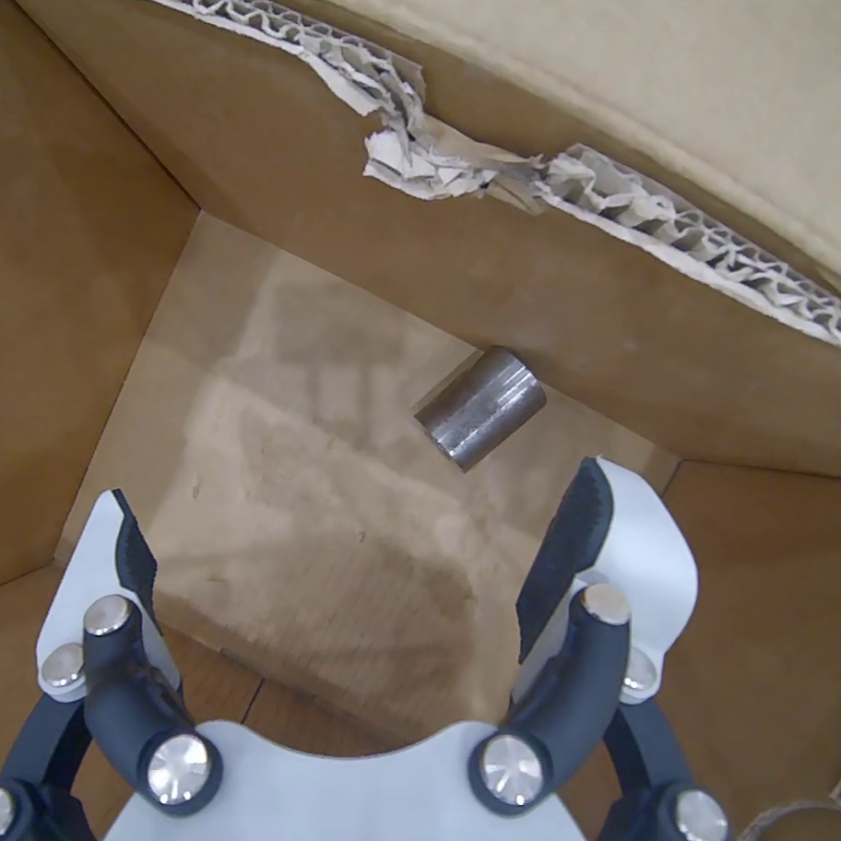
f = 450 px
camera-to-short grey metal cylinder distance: 8.0 inches
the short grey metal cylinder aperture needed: 2.2 inches
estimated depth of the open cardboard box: 6.4 inches
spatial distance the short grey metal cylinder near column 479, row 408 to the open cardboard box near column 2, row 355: 7.6 inches
